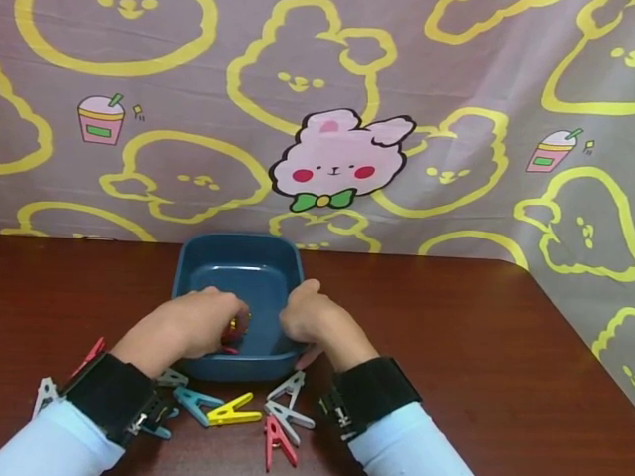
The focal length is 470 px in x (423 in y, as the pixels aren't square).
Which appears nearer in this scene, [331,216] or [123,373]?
[123,373]

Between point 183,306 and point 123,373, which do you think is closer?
point 123,373

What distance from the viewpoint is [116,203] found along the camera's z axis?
0.67 meters

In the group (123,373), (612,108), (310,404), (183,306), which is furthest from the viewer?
(612,108)

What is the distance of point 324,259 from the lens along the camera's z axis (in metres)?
0.79

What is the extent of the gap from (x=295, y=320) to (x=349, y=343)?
66mm

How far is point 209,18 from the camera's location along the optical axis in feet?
1.60

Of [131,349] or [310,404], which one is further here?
[310,404]

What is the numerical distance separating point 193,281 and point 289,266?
14.1 centimetres

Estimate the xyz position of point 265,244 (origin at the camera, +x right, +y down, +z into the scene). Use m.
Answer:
(-0.075, 0.010, 0.676)

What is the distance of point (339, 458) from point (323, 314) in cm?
16.0

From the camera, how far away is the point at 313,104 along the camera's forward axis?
58.3 cm

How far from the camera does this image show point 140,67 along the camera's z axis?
0.52 m

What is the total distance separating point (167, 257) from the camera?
726 mm

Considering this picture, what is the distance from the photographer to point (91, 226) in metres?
0.71

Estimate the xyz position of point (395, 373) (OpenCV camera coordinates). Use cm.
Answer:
(7.1, 13.8, 44.9)

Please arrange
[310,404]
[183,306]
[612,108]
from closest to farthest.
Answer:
[183,306], [310,404], [612,108]

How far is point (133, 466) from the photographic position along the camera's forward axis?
0.45 meters

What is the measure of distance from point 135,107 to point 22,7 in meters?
0.16

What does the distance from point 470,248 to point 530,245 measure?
9.2 cm

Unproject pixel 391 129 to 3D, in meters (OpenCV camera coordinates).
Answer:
(0.099, -0.161, 0.631)

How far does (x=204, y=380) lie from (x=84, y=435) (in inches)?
7.03

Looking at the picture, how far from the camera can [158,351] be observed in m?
0.41
